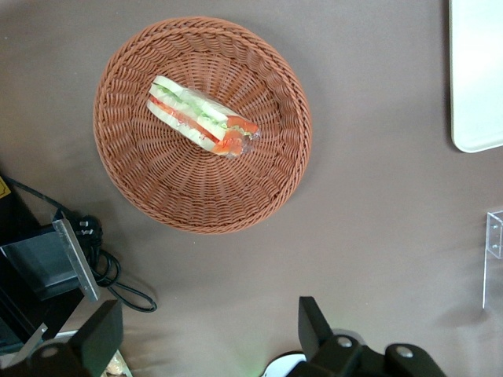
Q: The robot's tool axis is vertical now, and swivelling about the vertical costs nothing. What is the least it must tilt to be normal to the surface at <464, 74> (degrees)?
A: 1 deg.
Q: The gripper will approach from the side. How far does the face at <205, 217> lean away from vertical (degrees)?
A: 30 deg.
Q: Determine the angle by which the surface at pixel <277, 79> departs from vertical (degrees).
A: 24 deg.
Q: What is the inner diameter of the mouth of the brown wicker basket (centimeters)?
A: 27 centimetres.
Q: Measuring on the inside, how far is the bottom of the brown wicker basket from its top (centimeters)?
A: 4 centimetres.
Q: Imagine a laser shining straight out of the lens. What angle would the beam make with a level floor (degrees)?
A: 67 deg.
